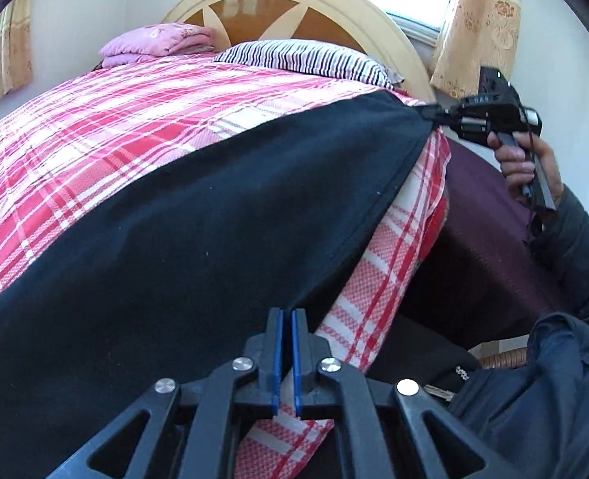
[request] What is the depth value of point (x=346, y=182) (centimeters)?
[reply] ~16.9 centimeters.
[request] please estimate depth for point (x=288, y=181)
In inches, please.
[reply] ~6.3 inches.
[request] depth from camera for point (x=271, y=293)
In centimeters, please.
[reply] ~12.2 centimeters.
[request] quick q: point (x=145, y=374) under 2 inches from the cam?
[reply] No.
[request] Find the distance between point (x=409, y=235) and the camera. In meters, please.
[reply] ~0.172 meters.
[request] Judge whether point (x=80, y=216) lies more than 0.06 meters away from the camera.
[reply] Yes.
